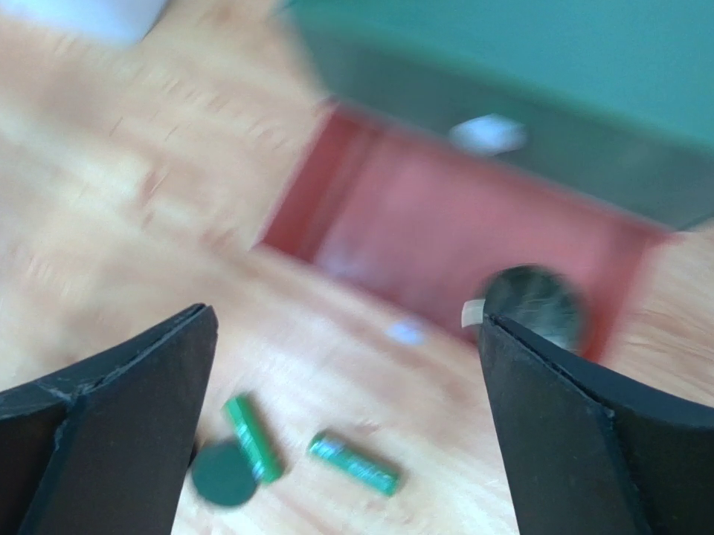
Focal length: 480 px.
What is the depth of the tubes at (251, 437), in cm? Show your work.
Real size ≈ 6.8 cm
Edges: (232, 397), (273, 481)
Apparent size = √((273 - 232)² + (481 - 397)²) = 93 px
Distance from the camera = focal length × real size / apparent size = 480 × 6.8 / 93 = 35.1 cm
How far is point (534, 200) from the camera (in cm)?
30.5
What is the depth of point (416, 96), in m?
0.204
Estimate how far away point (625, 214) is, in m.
0.215
